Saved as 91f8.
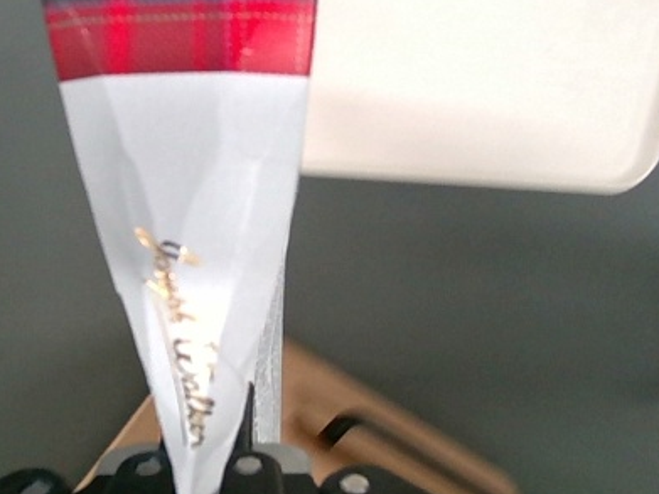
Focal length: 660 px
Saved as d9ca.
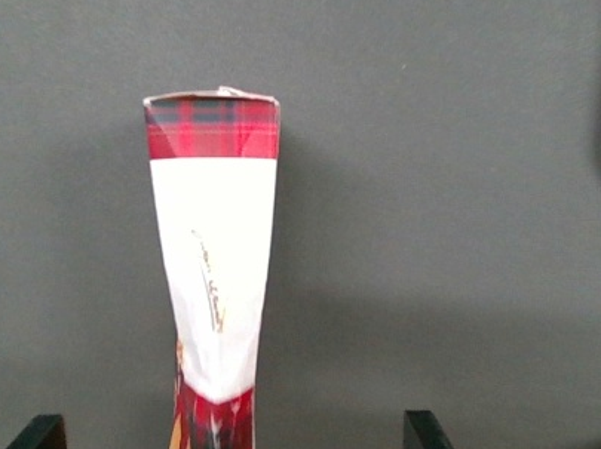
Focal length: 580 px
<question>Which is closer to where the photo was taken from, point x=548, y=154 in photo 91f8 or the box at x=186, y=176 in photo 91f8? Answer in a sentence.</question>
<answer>When point x=548, y=154 in photo 91f8 and the box at x=186, y=176 in photo 91f8 are compared by distance to the camera, the closer is the box at x=186, y=176 in photo 91f8.</answer>
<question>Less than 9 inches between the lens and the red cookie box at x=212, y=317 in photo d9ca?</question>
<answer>Yes.</answer>
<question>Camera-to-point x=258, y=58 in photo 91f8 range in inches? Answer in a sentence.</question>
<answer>The range from the camera to point x=258, y=58 in photo 91f8 is 4 inches.</answer>
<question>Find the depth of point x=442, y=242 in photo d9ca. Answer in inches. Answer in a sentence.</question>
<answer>Seen from the camera, point x=442, y=242 in photo d9ca lies at a depth of 11 inches.</answer>
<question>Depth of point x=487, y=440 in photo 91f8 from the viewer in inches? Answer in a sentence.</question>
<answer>The camera sees point x=487, y=440 in photo 91f8 at a depth of 25 inches.</answer>
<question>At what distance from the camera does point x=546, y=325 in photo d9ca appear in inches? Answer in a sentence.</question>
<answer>In camera coordinates, point x=546, y=325 in photo d9ca has a depth of 12 inches.</answer>
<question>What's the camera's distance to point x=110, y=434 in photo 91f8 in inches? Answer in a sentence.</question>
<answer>The z-distance from the camera to point x=110, y=434 in photo 91f8 is 22 inches.</answer>
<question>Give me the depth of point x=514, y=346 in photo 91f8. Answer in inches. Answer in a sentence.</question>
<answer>The camera sees point x=514, y=346 in photo 91f8 at a depth of 24 inches.</answer>
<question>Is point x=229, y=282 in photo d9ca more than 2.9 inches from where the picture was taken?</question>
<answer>Yes.</answer>
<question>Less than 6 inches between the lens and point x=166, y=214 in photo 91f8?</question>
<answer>Yes.</answer>
